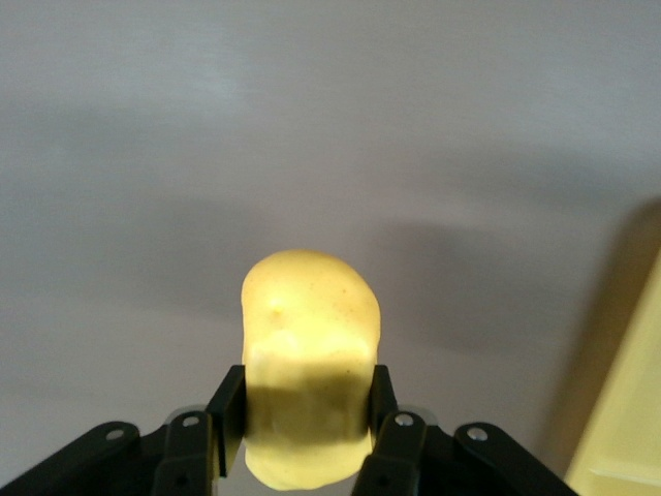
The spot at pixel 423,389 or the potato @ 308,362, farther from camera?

the spot at pixel 423,389

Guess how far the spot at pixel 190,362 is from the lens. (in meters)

about 0.332 m

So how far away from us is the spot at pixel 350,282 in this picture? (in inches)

about 5.6 in

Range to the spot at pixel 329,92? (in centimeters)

about 25.6 cm

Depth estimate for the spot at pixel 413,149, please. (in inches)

about 10.4 in

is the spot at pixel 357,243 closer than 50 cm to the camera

yep

